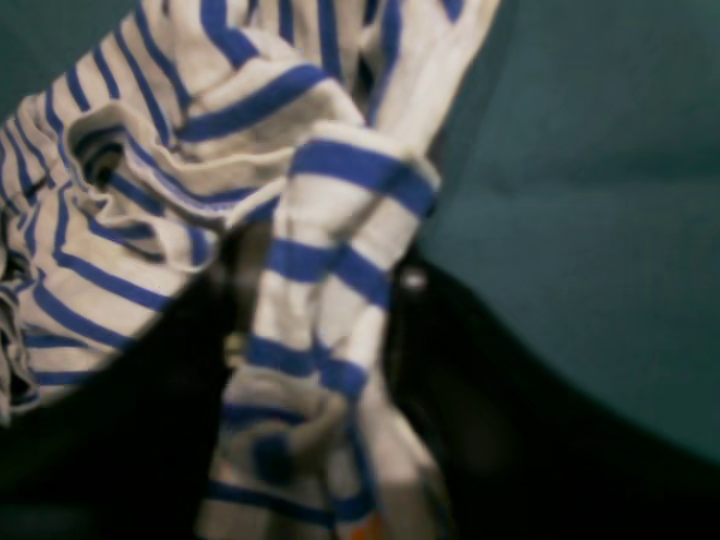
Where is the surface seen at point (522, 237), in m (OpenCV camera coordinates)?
(0.038, -0.008, 0.102)

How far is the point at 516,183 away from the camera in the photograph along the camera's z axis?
0.101 metres

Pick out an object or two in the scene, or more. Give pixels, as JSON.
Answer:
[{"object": "T-shirt", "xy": [148, 196]}]

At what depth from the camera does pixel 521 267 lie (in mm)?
102

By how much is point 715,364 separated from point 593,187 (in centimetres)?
4.3

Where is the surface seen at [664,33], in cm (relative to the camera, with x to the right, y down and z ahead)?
(6.1, -4.8, 8.7)

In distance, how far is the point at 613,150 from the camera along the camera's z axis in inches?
3.64

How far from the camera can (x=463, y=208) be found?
0.347 ft

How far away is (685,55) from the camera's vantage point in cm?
8.6

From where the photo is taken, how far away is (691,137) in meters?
0.087

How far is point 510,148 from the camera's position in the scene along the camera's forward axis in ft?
0.332

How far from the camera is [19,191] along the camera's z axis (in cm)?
17.3

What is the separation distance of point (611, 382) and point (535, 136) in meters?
0.059
